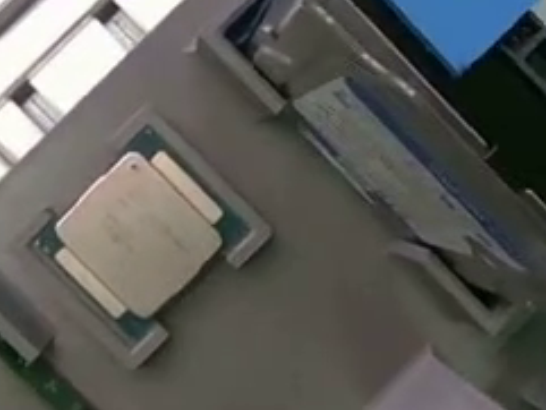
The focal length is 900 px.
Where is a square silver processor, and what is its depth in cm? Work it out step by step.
Location: (134, 232)
Edges: (92, 185), (189, 281)
Span in pixels = sqrt((189 - 92)**2 + (281 - 185)**2) = 136 px
True span ~ 4.3 cm
Distance = focal length * true span / span in pixels = 900 * 4.3 / 136 = 28.5 cm
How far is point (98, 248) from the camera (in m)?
0.284
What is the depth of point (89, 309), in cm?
28.8
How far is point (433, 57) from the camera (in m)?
0.151
